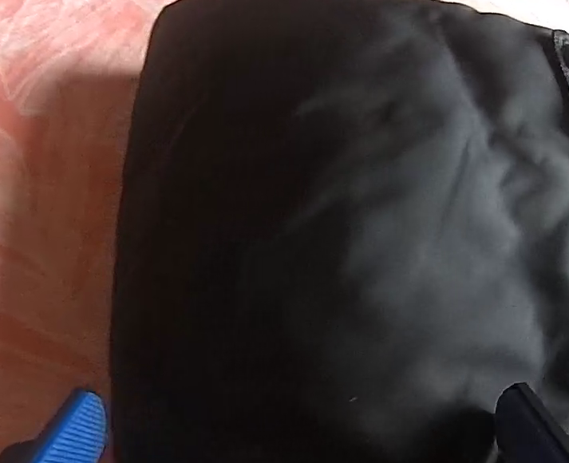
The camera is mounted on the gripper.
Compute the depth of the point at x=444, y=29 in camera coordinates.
Approximately 16.6 centimeters.
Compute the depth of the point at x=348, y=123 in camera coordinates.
Approximately 14.1 centimeters.
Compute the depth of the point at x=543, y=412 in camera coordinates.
Approximately 9.0 centimeters.
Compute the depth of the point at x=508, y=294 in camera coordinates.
Approximately 12.4 centimeters.
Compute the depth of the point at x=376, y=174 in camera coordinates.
Approximately 13.2 centimeters.
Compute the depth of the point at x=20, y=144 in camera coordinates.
Approximately 21.5 centimeters.
